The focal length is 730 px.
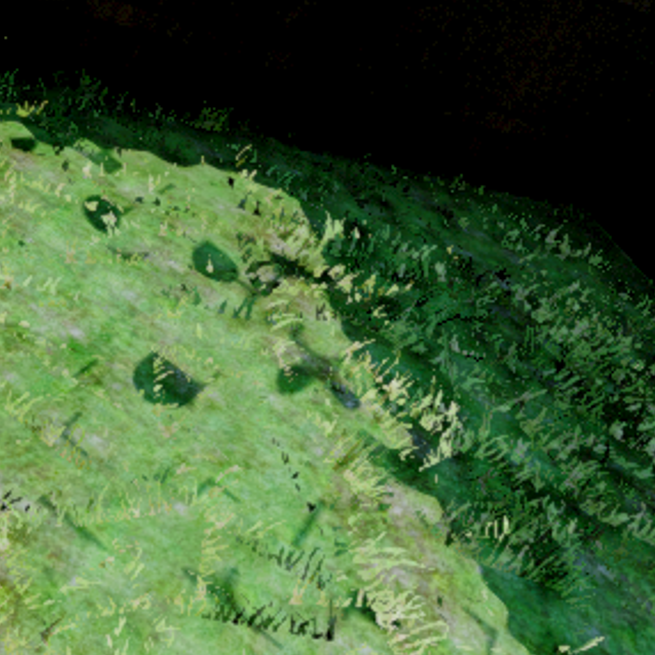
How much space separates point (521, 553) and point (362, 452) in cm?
78

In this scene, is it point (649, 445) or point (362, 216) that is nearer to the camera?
point (649, 445)

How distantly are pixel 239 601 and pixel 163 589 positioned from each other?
288mm

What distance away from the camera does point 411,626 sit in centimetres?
285

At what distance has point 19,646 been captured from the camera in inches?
79.4

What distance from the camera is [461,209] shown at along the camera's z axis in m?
6.07

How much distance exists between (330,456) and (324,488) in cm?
20

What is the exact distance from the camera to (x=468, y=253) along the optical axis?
5.56 metres

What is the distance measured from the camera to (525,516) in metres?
3.61

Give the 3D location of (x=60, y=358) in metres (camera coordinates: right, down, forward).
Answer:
(-1.12, 0.12, 2.94)

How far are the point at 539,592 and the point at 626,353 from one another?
245cm

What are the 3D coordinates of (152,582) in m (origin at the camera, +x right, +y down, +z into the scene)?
(-0.59, 0.86, 2.35)

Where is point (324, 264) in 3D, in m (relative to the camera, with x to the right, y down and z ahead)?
(-0.05, -0.37, 4.52)

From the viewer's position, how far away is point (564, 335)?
492 centimetres

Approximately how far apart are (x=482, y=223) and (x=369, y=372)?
8.78ft

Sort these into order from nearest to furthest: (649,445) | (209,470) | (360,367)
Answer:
(209,470) < (360,367) < (649,445)

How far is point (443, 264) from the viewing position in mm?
5141

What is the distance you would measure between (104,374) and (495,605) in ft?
6.25

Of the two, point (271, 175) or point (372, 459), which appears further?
point (271, 175)

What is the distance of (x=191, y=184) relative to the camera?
176 inches

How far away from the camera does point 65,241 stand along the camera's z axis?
351 centimetres

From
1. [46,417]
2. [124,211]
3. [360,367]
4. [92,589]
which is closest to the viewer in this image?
[92,589]

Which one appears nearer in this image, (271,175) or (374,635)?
(374,635)
